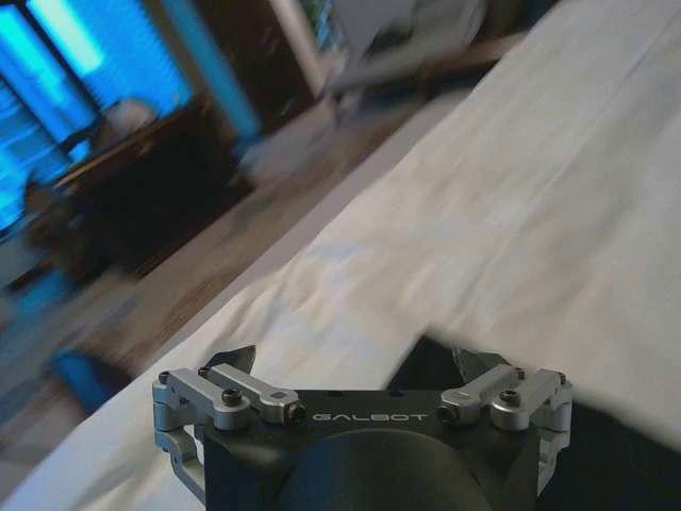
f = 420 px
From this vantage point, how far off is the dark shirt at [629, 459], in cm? The dark shirt at [629, 459] sits about 25.0 cm away.
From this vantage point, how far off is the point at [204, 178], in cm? Looks like 297.6 cm.
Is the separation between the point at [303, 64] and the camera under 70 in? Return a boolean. false
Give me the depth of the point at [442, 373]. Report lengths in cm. Around 37.9 cm.
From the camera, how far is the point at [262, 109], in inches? 176.8 in from the camera.
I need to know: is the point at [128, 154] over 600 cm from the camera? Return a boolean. false
